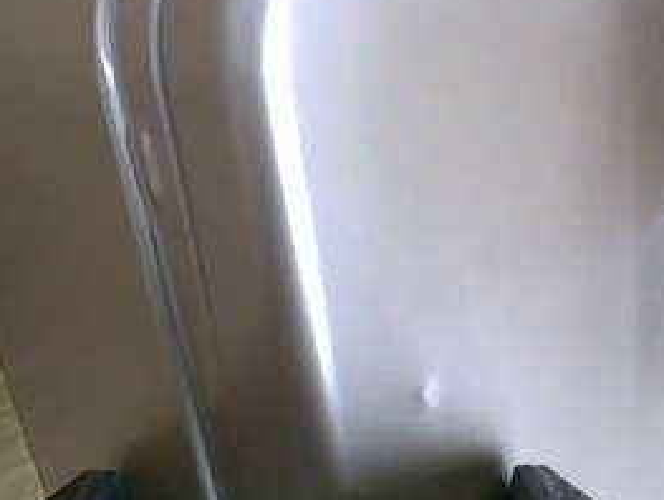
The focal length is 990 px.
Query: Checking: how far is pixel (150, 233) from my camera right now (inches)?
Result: 4.7 in
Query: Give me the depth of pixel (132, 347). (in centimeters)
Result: 13.0 cm
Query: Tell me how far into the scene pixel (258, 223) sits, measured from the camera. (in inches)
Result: 4.2 in
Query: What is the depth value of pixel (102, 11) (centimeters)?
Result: 11.2 cm
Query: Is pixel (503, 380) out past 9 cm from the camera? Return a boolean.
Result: true
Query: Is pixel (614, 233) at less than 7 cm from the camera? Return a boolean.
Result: false
